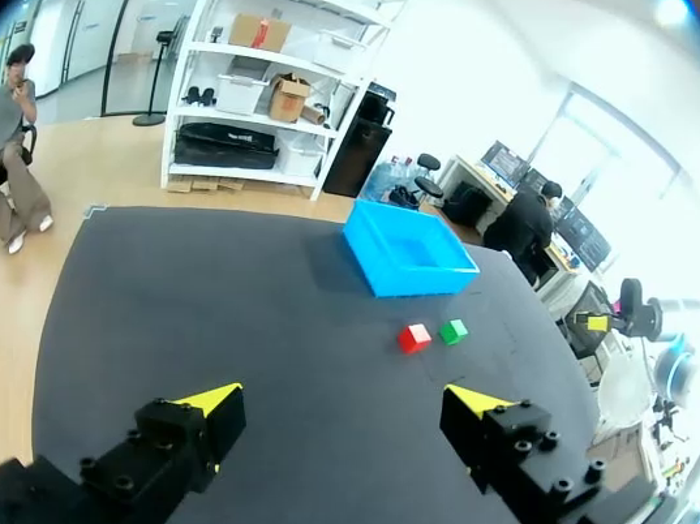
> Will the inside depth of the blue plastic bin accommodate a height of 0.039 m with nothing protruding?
yes
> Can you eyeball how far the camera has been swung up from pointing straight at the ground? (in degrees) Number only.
55
